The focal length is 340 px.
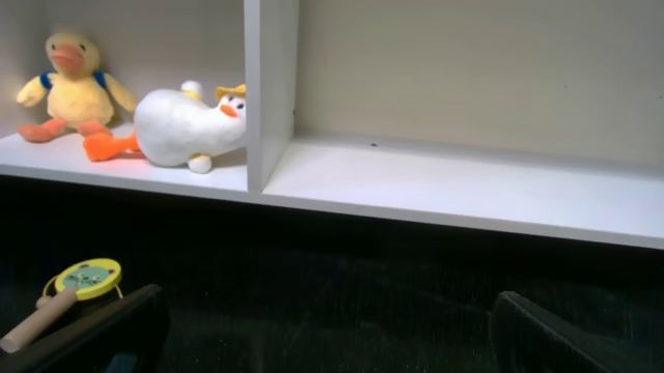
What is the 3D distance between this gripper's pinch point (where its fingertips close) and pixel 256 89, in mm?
208

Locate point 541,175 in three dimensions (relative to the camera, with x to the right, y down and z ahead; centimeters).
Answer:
(25.9, -1.8, 41.6)

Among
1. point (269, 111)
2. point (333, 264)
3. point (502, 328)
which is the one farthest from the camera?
point (333, 264)

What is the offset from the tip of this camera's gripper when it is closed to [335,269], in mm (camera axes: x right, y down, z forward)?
(3, 53, 248)

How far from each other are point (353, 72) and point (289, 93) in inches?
3.82

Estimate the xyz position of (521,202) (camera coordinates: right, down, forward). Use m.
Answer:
(0.194, 0.013, 0.345)

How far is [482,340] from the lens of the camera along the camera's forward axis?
28.4cm

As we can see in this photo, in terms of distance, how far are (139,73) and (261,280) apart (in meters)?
0.327

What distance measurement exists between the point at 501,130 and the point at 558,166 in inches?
3.44

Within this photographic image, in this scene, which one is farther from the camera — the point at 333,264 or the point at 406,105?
the point at 406,105

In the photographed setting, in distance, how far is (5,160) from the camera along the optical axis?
0.325 meters

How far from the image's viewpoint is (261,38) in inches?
10.19

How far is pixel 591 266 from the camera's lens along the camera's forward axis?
0.369 meters

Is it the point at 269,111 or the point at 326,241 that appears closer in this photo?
the point at 269,111

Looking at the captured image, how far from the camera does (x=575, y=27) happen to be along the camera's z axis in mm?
411

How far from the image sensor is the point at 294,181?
0.338 meters

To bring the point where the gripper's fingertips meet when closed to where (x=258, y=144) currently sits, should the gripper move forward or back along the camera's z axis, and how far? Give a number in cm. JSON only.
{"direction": "forward", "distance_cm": 18.8}

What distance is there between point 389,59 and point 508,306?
405 mm

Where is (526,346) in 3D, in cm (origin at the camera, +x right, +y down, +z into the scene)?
(4.7, 3.8, 8.0)

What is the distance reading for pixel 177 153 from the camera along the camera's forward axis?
0.319 m

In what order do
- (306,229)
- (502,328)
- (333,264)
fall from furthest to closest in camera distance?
(306,229) > (333,264) > (502,328)

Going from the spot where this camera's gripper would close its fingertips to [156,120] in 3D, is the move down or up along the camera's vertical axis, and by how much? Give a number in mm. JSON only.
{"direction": "up", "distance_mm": 92}

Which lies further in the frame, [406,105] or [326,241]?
[406,105]

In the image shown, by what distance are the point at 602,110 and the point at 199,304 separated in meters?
0.548

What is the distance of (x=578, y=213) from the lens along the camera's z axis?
13.08 inches

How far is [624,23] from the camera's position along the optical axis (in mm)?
407

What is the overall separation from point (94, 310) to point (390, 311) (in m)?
0.252
